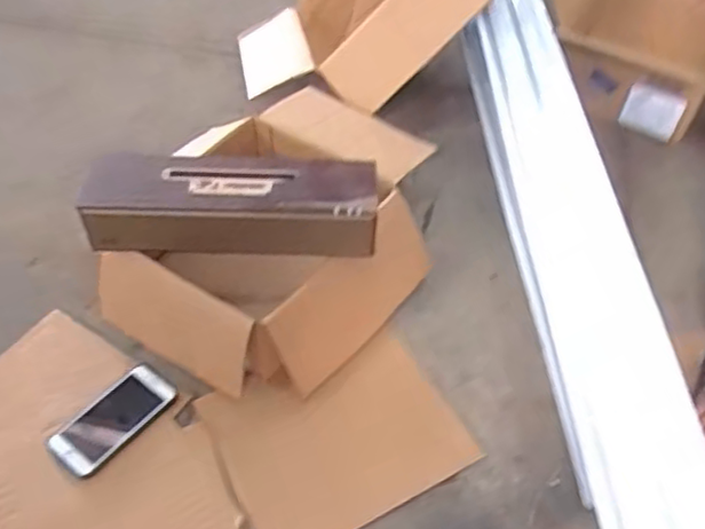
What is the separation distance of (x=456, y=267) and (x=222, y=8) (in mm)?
998

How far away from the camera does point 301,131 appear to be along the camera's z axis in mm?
1132

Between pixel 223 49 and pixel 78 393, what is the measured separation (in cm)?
84.5

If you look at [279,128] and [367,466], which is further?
[279,128]

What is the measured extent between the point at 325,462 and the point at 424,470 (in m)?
0.127

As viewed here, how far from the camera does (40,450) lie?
931 millimetres

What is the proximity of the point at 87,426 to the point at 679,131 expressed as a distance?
3.700 feet

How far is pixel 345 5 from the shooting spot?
1.511 metres

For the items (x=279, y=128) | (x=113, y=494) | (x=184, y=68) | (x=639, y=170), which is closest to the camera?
(x=113, y=494)

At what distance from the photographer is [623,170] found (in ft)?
4.510

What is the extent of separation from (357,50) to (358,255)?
17.60 inches

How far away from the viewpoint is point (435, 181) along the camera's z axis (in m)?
1.260

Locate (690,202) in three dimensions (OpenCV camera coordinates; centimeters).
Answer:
(59.6, -11.0, 125.3)

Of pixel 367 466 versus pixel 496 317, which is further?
pixel 496 317

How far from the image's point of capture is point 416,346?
102.1cm

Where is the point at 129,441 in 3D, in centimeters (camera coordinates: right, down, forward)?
(-29.4, 23.3, 93.7)

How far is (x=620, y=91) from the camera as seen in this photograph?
1333 millimetres

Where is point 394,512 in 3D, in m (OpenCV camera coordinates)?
(0.051, 0.305, 0.874)

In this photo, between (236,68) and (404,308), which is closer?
(404,308)

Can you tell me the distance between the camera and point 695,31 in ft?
4.836

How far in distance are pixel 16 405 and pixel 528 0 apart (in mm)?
1078

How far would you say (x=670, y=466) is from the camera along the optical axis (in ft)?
2.574

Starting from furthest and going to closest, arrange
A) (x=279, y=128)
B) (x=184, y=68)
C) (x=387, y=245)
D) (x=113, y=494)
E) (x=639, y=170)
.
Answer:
(x=184, y=68) > (x=639, y=170) > (x=279, y=128) > (x=387, y=245) > (x=113, y=494)
